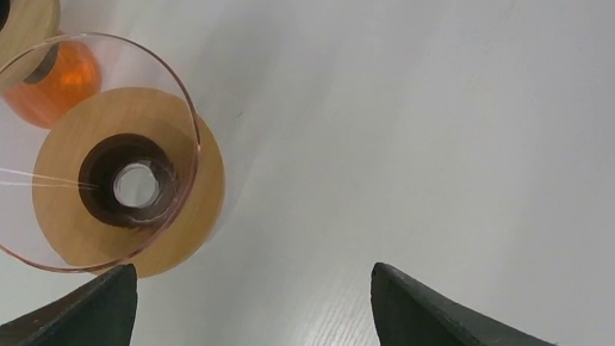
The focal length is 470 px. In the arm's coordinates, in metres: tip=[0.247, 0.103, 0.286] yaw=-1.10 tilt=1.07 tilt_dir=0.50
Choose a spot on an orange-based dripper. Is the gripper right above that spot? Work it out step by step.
Orange-based dripper: at (66, 79)
Spot straight below the gripper: (268, 295)
Offset right in the image ~ -0.109 m
Offset up in the image ~ 0.115 m
Image right, in the arm's axes = (cos(yaw), sin(yaw)) = (cos(-1.10), sin(-1.10)) = (0.454, -0.891)
Image up, in the arm's axes = (-sin(yaw), cos(yaw)) = (0.891, 0.454)
Move = offset right * image right + offset up * image up = -0.109 * (0.454, -0.891) + 0.115 * (0.891, 0.454) = (0.053, 0.149) m
New position = tip + move = (0.247, 0.103) + (0.053, 0.149) = (0.300, 0.252) m
Length of the move = sqrt(0.053**2 + 0.149**2) = 0.158 m
Lined up (within 0.02 m)? 0.158 >= 0.02, so no
